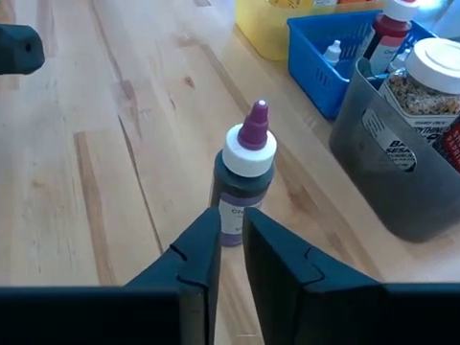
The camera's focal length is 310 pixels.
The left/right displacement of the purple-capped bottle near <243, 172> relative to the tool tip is 0.3 inches right.
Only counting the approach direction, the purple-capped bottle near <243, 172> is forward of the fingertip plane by 2.2 inches.
